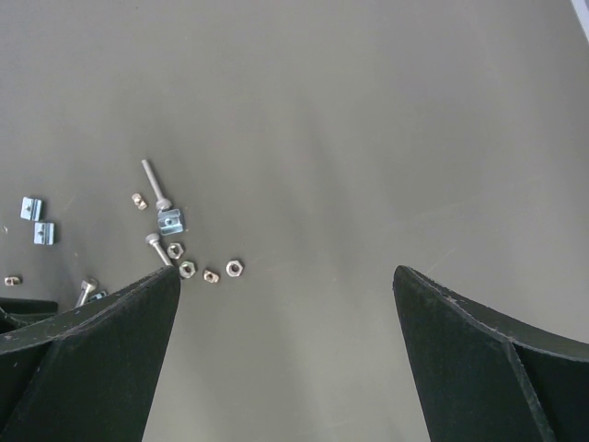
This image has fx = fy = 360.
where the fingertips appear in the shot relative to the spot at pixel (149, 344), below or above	above
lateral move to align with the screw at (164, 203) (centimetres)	left 10.7
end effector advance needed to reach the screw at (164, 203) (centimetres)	13.1
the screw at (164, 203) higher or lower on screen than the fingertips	higher
